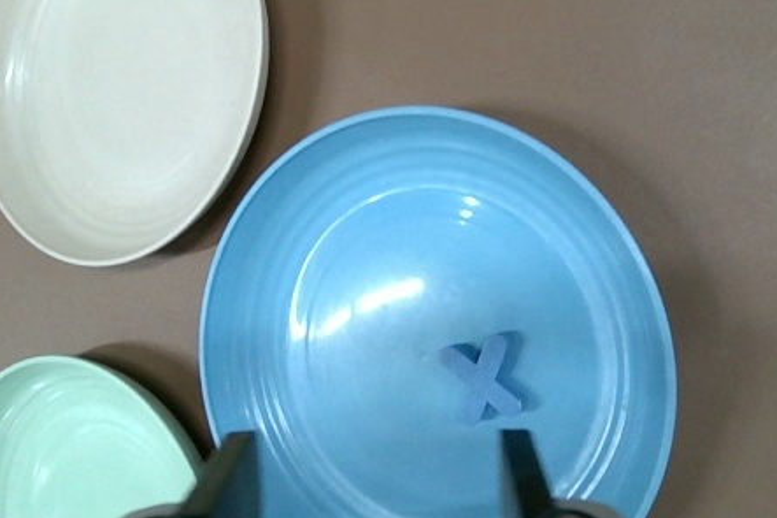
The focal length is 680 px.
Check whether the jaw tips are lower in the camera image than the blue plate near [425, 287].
Yes.
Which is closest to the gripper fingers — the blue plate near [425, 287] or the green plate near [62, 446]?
The blue plate is nearer.
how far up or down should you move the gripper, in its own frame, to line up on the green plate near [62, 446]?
The gripper should go 90 mm down.
